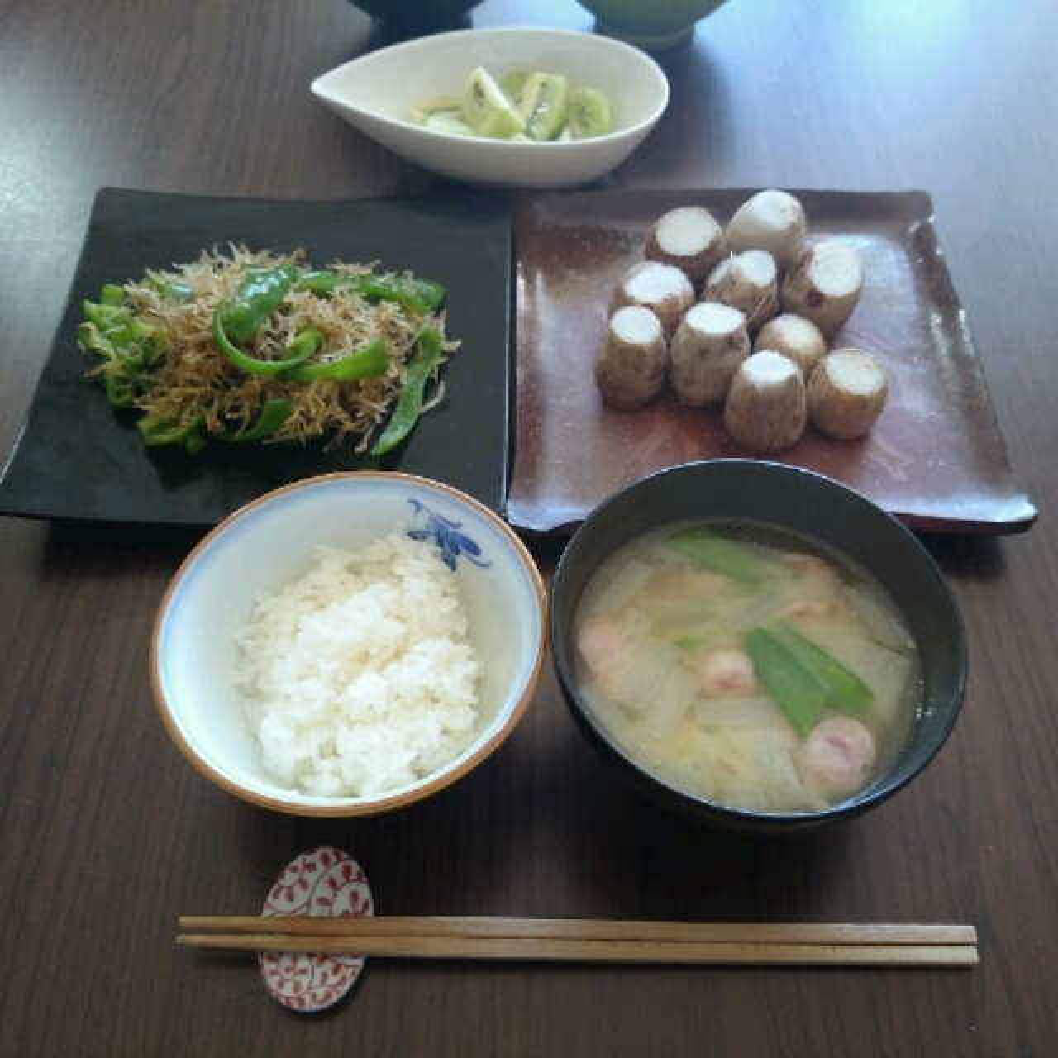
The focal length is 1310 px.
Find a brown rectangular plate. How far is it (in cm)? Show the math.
Position in the image: (890, 323)
Opposite edges: (518, 338), (989, 402)
Apparent size = √((989 - 518)² + (402 - 338)²) = 475 px
Real size ≈ 17.7 cm
Depth = focal length · real size / apparent size = 1310 · 17.7 / 475 = 48.8 cm
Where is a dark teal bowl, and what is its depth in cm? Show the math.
Position in the image: (807, 519)
Opposite edges: (582, 526), (962, 688)
Apparent size = √((962 - 582)² + (688 - 526)²) = 413 px
Real size ≈ 12.1 cm
Depth = focal length · real size / apparent size = 1310 · 12.1 / 413 = 38.4 cm
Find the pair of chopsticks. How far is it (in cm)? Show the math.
Position in the image: (600, 943)
Opposite edges: (184, 936), (971, 949)
Apparent size = √((971 - 184)² + (949 - 936)²) = 787 px
Real size ≈ 21.8 cm
Depth = focal length · real size / apparent size = 1310 · 21.8 / 787 = 36.3 cm
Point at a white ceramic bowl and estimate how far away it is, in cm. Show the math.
Position in the image: (280, 562)
Opposite edges: (151, 671), (534, 569)
Apparent size = √((534 - 151)² + (671 - 569)²) = 396 px
Real size ≈ 11.8 cm
Depth = focal length · real size / apparent size = 1310 · 11.8 / 396 = 39.0 cm
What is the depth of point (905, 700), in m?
0.38
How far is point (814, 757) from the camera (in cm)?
36.6
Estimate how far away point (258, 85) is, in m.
0.63
